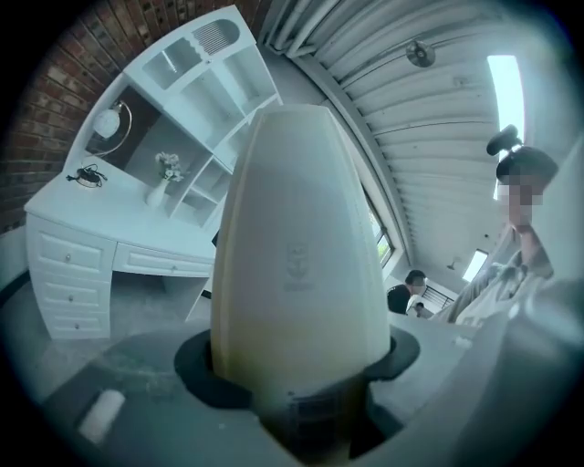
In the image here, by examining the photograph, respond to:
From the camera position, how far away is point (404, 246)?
9.520 ft

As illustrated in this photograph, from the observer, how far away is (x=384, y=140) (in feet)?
4.65

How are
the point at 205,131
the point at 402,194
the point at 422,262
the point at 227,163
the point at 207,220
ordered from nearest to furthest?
1. the point at 205,131
2. the point at 227,163
3. the point at 207,220
4. the point at 402,194
5. the point at 422,262

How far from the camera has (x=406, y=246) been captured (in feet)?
9.30

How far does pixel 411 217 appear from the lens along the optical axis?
89.84 inches

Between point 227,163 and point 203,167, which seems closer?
point 203,167

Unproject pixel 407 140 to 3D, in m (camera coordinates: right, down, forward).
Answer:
(1.326, -1.139, 1.166)

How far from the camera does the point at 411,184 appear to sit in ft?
5.56

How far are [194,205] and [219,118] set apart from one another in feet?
2.34

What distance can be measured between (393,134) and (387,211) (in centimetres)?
134.9

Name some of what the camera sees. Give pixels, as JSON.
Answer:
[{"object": "board", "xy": [297, 254]}]

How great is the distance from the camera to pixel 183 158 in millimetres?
887

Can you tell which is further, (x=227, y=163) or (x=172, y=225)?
(x=227, y=163)

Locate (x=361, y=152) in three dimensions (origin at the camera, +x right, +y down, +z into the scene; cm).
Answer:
(89.4, -113.6, 159.0)

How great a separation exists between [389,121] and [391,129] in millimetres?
100

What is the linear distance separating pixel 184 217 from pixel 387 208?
280.2 centimetres

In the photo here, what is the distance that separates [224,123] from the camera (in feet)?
2.47

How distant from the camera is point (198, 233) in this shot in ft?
2.76
